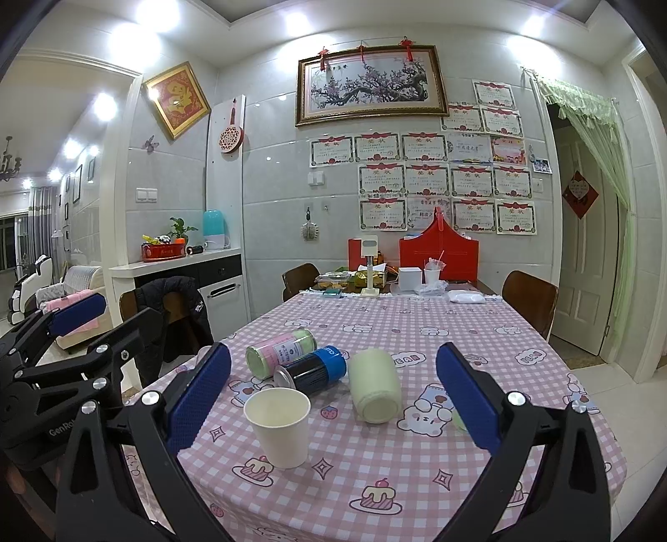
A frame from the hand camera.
lens-to-pixel (x=212, y=91) distance (meters)	1.58
pixel (x=141, y=294) z distance from camera (meters)	0.86
pixel (x=221, y=335) depth value (meters)	1.51
pixel (x=207, y=142) z-depth (meters)	1.66
